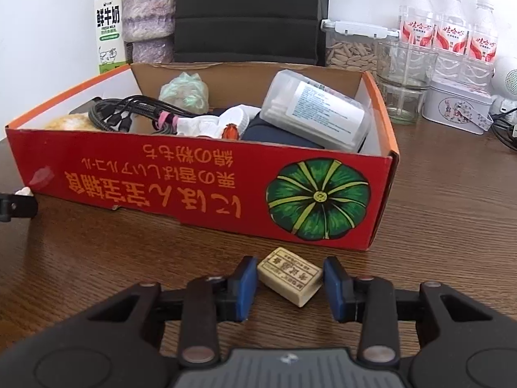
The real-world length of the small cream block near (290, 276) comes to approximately 3 cm.
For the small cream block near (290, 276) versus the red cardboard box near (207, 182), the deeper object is the red cardboard box.
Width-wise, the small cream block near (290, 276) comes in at 2 cm.
